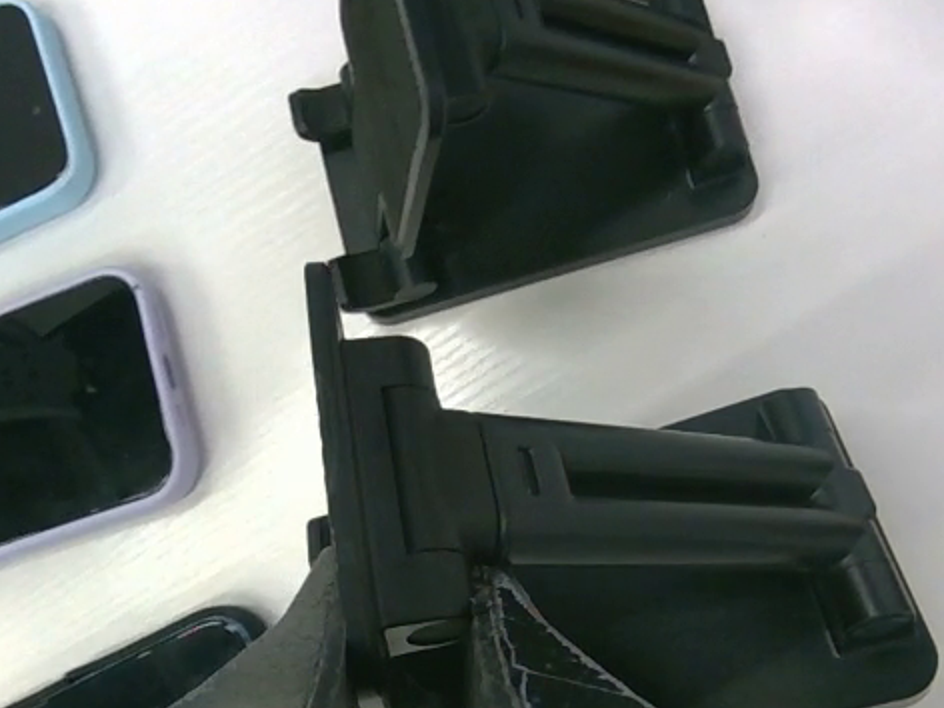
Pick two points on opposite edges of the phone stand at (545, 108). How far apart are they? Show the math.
Real size ≈ 11.2 cm
Endpoints: (326, 165), (729, 62)
Size in pixels = √((729 − 326)² + (165 − 62)²) = 416 px
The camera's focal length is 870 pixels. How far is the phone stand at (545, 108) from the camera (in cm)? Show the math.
Depth = focal length × real size ÷ size in pixels = 870 × 11.2 ÷ 416 = 23.4 cm
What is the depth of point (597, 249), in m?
0.234
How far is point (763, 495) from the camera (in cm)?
16.1
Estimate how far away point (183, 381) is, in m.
0.264
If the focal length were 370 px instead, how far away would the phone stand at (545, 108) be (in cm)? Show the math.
Depth = focal length × real size ÷ size in pixels = 370 × 11.2 ÷ 416 = 10.0 cm
